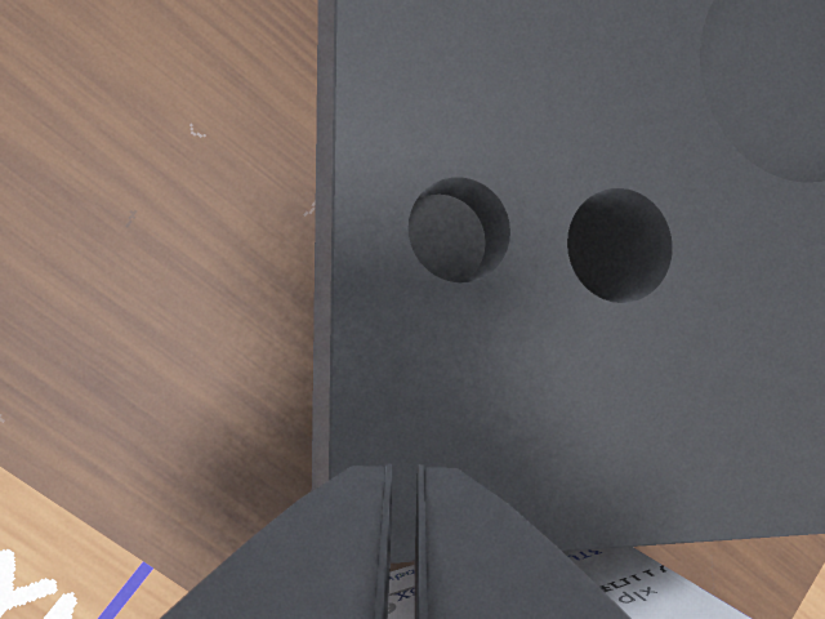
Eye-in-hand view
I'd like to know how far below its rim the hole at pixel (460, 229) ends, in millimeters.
16

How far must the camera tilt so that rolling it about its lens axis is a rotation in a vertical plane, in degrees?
78

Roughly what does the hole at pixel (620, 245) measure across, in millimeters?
24

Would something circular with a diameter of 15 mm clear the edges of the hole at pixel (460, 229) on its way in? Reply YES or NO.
YES

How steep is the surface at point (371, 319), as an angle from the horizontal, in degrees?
0

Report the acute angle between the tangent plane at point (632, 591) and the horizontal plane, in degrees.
90

